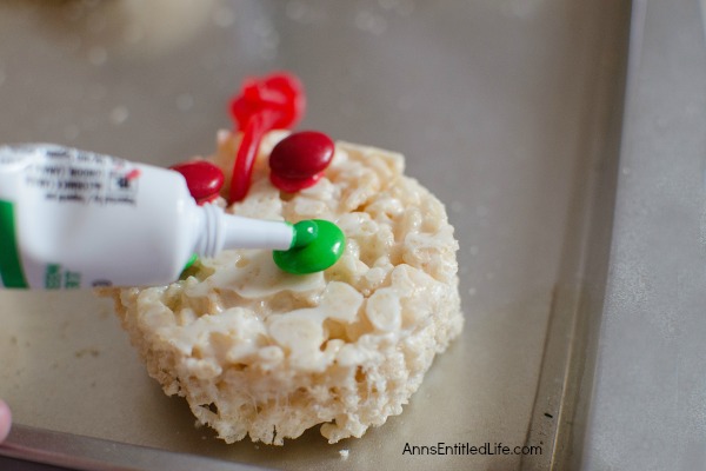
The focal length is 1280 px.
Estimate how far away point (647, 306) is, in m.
0.24
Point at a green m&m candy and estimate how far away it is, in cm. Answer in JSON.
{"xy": [312, 247], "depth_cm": 22.6}
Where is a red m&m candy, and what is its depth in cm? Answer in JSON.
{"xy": [300, 160], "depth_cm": 24.8}
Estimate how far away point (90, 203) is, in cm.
20.0
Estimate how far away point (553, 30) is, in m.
0.34
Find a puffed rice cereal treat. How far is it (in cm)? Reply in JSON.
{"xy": [314, 317], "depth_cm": 22.3}
